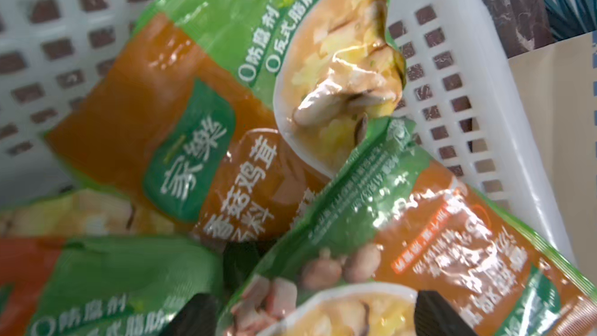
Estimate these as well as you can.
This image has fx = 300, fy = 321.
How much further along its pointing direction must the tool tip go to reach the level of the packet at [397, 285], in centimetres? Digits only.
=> 2.0
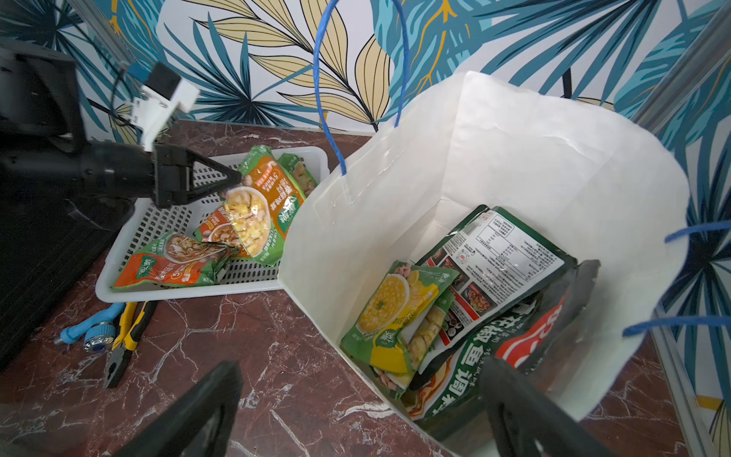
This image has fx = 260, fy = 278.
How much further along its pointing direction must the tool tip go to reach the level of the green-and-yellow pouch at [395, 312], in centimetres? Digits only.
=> 20.8
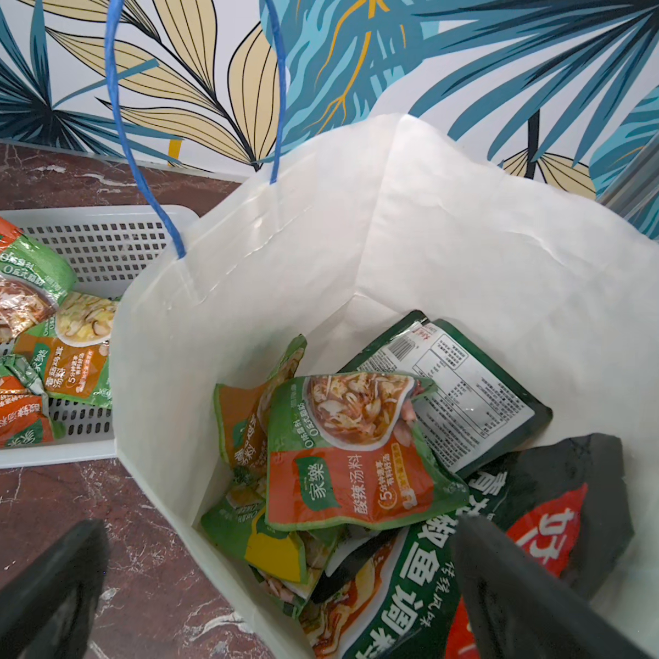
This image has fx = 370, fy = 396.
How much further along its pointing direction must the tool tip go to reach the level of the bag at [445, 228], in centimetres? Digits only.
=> 22.7
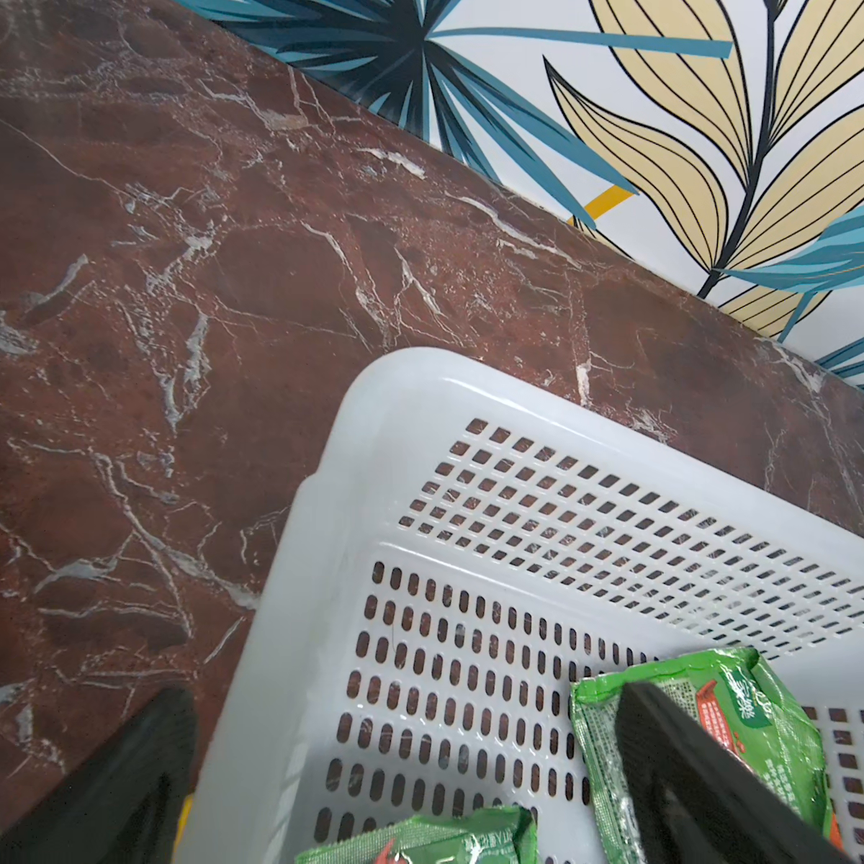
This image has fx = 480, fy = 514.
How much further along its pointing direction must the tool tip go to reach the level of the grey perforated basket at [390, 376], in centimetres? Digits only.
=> 9.2
